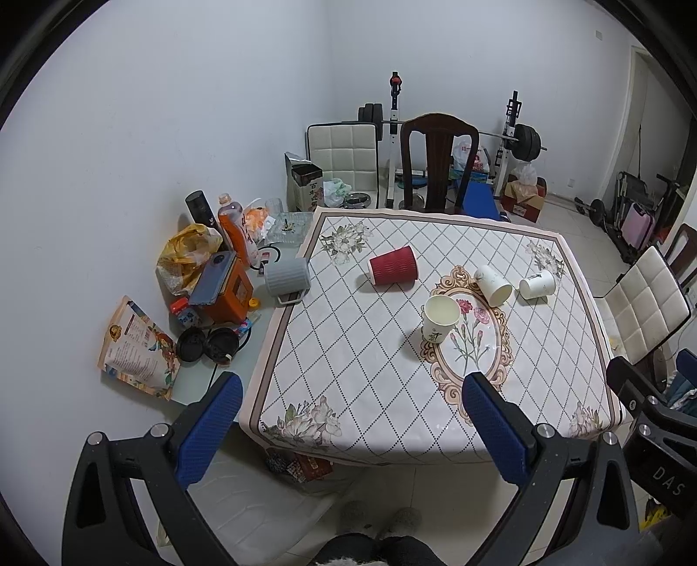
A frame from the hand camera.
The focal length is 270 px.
1. To make the bottle located at (231, 217) bump the red ribbed cup by a sideways shove, should the shove go rightward or leftward, as the camera sees it?
rightward
2. If the robot collected items in top-down order as shown in the photo, which of the bottle located at (231, 217) or the black lid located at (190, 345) would be collected later?
the black lid
3. If the red ribbed cup is tapped gently on its right side as the camera sees it, so it shifts a bit, are the grey mug and the red ribbed cup further apart or closer together afterwards?
closer together
4. Using top-left origin pixel coordinates, which of the bottle located at (231, 217) or the black lid has the maximum vertical coordinate?
the black lid
5. To make the centring error on the black lid worse, should the camera be rotated right or left?
right
